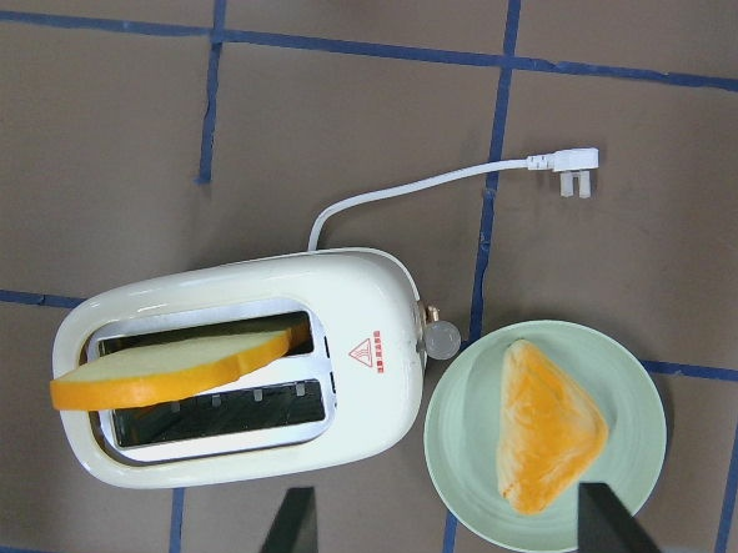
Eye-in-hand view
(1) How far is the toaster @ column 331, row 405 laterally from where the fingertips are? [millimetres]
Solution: From here, 55 mm to the left.
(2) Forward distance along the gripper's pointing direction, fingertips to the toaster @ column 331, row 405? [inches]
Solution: About 7.3 in along the axis.
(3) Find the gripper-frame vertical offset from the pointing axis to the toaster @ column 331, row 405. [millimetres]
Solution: It's 26 mm down.
